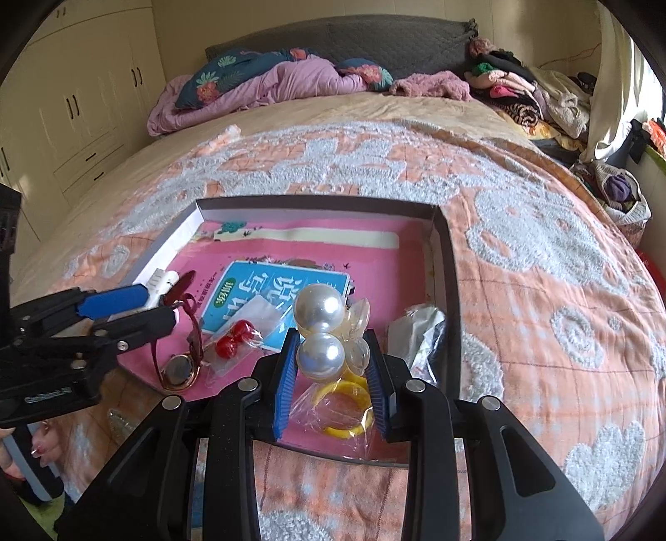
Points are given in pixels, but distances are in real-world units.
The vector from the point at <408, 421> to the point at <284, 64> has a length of one thousand five hundred fifty-five millimetres.
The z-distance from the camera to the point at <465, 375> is one hundred forty-nine millimetres.
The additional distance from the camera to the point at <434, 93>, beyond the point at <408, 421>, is nine hundred three millimetres.
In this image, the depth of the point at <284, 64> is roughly one thousand thirty-three millimetres.
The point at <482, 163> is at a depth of three hundred ninety-two millimetres.
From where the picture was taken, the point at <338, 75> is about one thousand seventy millimetres away.
